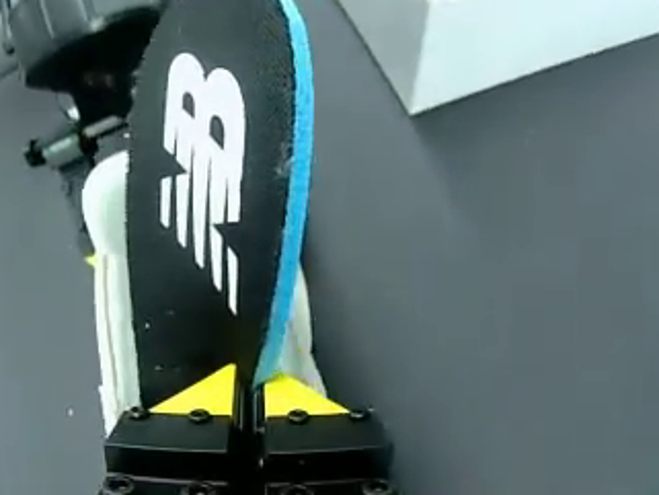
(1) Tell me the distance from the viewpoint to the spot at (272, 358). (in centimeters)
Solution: Its depth is about 10 centimeters.
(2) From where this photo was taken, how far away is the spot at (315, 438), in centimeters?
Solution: Maybe 8 centimeters.
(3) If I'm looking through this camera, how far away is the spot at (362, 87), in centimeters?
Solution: Roughly 28 centimeters from the viewpoint.
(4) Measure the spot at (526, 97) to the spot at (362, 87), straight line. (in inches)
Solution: Just about 5 inches.
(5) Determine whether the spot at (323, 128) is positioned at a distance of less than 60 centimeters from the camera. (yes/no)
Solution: yes
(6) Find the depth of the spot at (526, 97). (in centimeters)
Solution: 27 centimeters or so.
